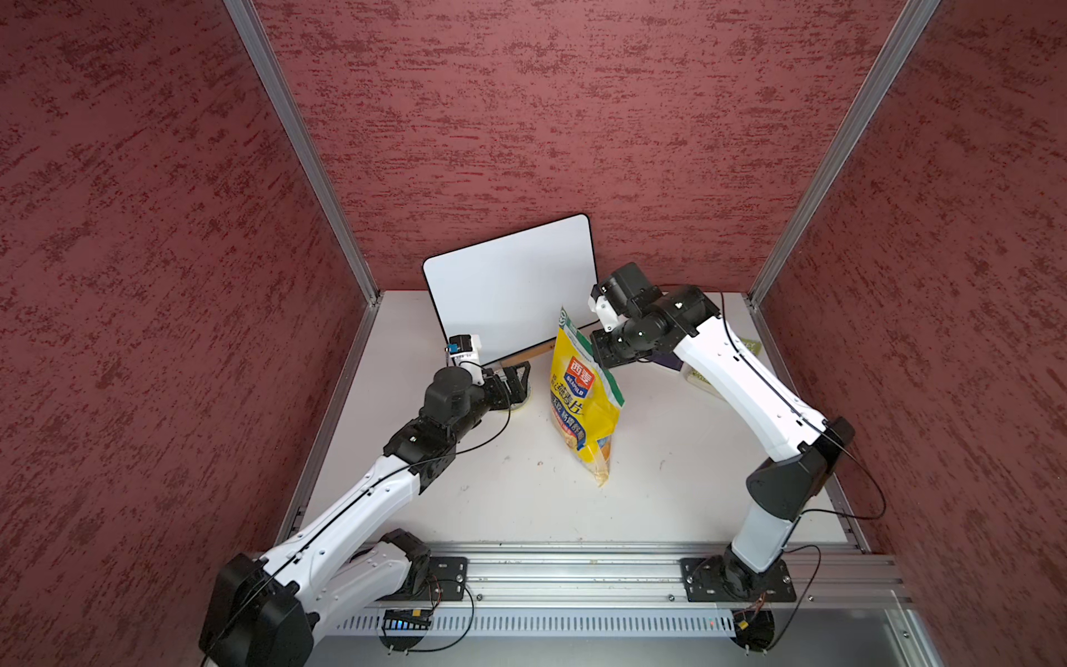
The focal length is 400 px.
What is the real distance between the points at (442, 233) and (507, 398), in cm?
60.4
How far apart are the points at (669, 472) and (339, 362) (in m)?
0.89
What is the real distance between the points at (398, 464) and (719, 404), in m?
0.78
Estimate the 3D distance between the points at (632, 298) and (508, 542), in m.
0.56
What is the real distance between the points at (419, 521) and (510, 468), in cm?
21.1
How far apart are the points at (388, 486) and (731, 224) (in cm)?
102.5
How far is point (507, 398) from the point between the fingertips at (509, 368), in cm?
10.4
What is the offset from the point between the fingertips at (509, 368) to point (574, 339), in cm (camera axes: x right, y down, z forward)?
13.0, -5.7, 3.8
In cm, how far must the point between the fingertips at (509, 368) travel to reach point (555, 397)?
14.9
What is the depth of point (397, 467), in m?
0.54
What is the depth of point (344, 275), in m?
1.12
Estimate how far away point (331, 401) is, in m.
1.04
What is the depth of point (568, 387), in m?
0.85
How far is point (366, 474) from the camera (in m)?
0.52
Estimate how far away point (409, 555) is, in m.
0.64
